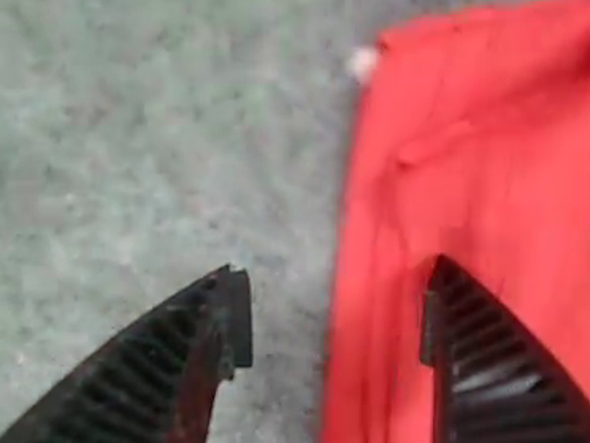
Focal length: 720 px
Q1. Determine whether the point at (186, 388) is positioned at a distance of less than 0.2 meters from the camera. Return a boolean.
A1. True

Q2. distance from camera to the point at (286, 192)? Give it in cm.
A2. Maybe 12.3 centimeters.

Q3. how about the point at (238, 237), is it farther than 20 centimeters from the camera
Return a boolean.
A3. False

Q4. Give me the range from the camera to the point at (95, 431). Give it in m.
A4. It's about 0.092 meters away.

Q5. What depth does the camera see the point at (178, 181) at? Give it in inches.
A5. Somewhere near 4.8 inches.

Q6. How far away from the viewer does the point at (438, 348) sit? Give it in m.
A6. It's roughly 0.105 meters from the lens.

